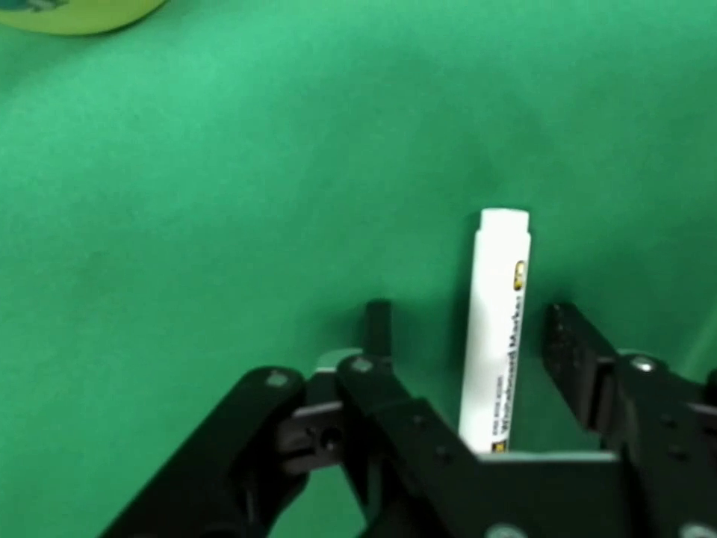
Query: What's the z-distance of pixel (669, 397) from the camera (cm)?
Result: 10.4cm
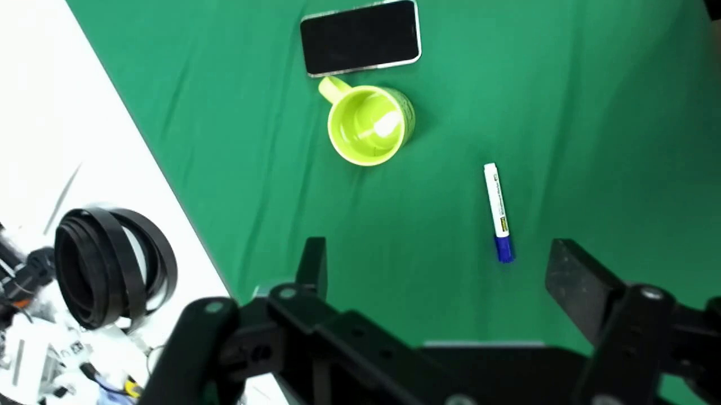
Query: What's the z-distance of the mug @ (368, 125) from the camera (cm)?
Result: 53.5cm
